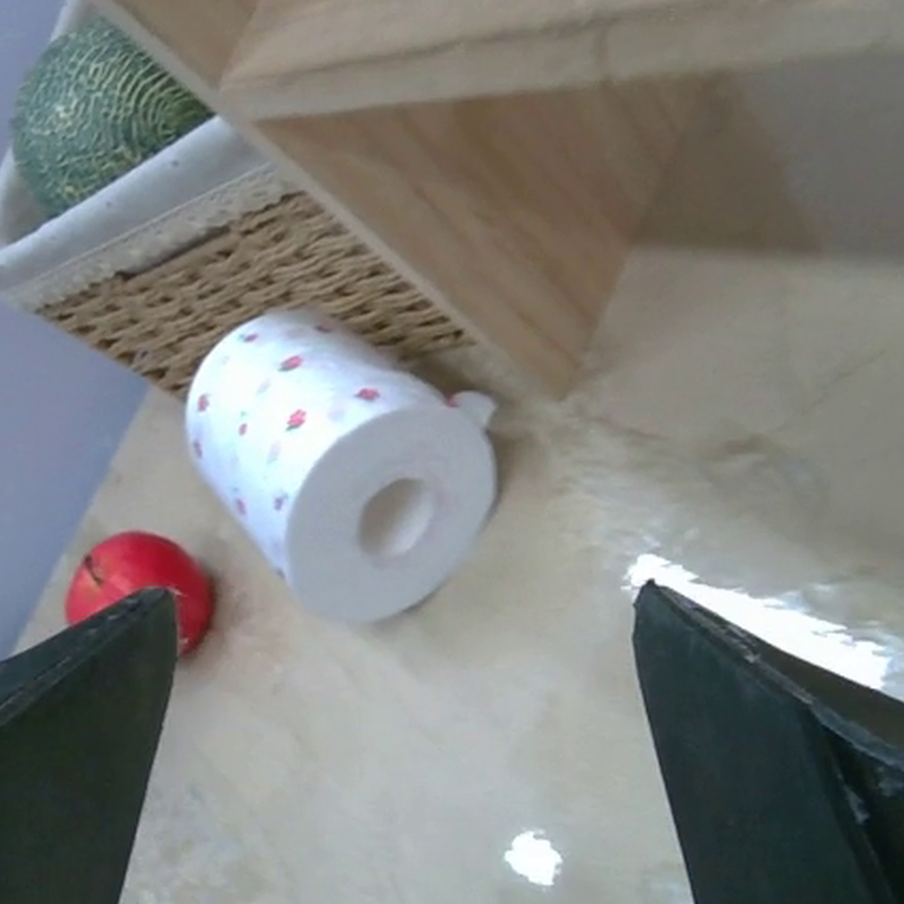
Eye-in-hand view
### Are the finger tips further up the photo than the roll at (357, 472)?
No.

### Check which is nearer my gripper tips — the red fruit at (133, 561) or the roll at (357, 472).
The roll.

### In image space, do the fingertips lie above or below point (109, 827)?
Above.

